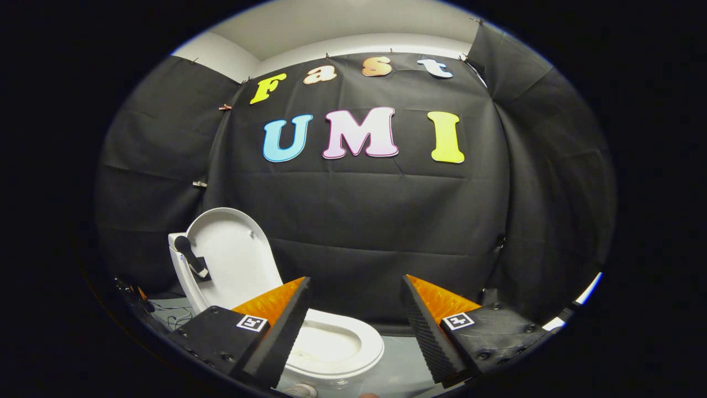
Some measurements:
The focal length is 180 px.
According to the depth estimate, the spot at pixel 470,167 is 71.8 cm from the camera.
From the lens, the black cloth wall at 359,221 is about 79.0 cm away.
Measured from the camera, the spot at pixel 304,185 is 85.8 cm away.
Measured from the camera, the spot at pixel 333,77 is 92.3 cm away.
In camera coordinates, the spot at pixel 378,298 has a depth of 74.6 cm.
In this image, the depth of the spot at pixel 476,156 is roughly 71.5 cm.
